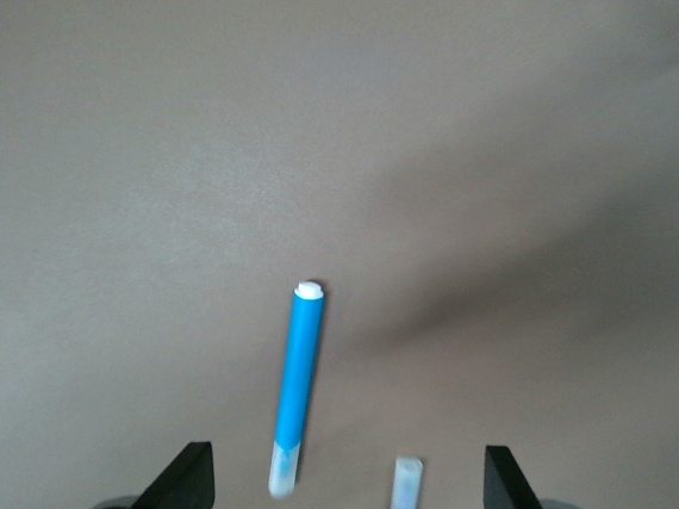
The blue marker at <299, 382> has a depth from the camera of 25.8 cm.
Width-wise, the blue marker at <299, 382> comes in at 1.7 cm.
